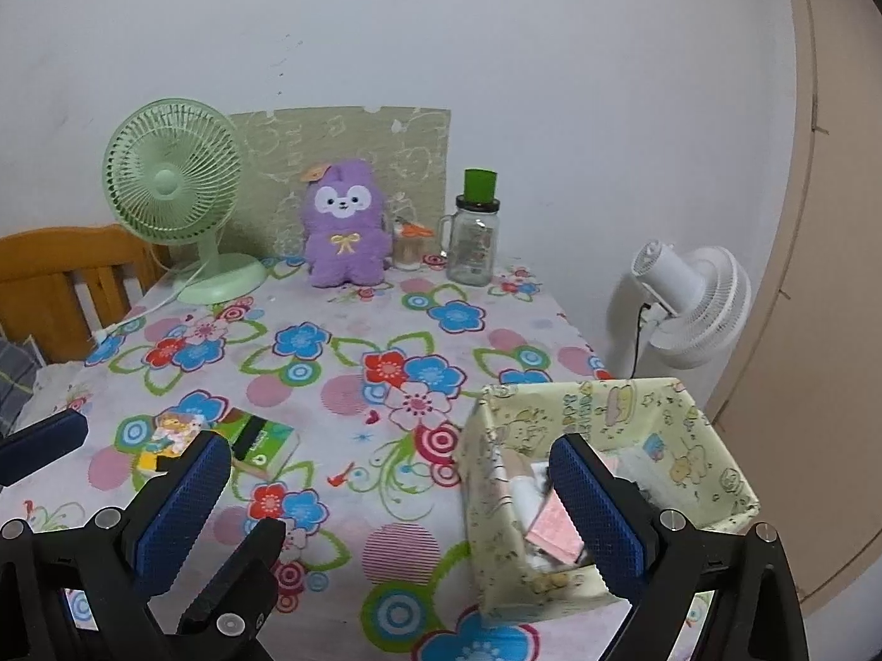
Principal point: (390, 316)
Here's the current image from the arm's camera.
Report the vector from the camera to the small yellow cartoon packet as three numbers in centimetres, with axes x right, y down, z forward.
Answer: [-20.6, 10.6, 31.9]
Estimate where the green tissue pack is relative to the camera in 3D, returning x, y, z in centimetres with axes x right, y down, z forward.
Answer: [-11.5, 10.2, 32.5]
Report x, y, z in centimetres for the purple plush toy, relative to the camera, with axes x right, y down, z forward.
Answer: [-6.4, -15.0, 60.6]
